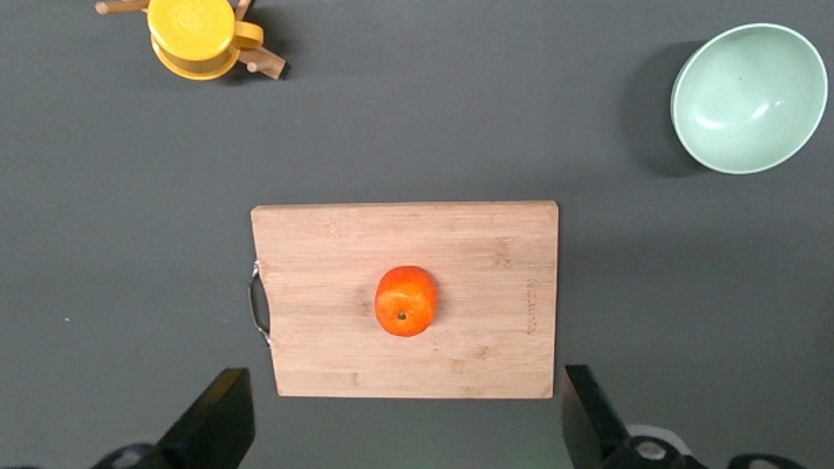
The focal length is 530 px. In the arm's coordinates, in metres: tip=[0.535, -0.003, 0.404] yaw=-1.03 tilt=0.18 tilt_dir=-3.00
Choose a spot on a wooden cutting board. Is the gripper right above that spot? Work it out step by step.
Wooden cutting board: at (489, 253)
Where the gripper would land: (461, 160)
Offset right in the image ≈ 0.030 m
Offset up in the image ≈ -0.099 m
Image right, in the arm's axes = (cos(yaw), sin(yaw)) = (cos(-1.03), sin(-1.03)) = (0.515, -0.857)
Image up, in the arm's axes = (-sin(yaw), cos(yaw)) = (0.857, 0.515)
Move = offset right * image right + offset up * image up = 0.030 * (0.515, -0.857) + (-0.099) * (0.857, 0.515) = (-0.069, -0.077) m
Goal = tip + move = (0.535, -0.003) + (-0.069, -0.077) = (0.466, -0.080) m
Length of the move = sqrt((-0.069)^2 + (-0.077)^2) = 0.103 m
Lined up (within 0.02 m)? 0.103 >= 0.02, so no
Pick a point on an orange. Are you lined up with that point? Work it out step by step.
Orange: at (406, 294)
Where the gripper would land: (461, 160)
Offset right in the image ≈ -0.053 m
Offset up in the image ≈ -0.125 m
Image right, in the arm's axes = (cos(yaw), sin(yaw)) = (cos(-1.03), sin(-1.03)) = (0.515, -0.857)
Image up, in the arm's axes = (-sin(yaw), cos(yaw)) = (0.857, 0.515)
Move = offset right * image right + offset up * image up = -0.053 * (0.515, -0.857) + (-0.125) * (0.857, 0.515) = (-0.134, -0.019) m
Goal = tip + move = (0.535, -0.003) + (-0.134, -0.019) = (0.401, -0.022) m
Length of the move = sqrt((-0.134)^2 + (-0.019)^2) = 0.135 m
Lined up (within 0.02 m)? 0.135 >= 0.02, so no
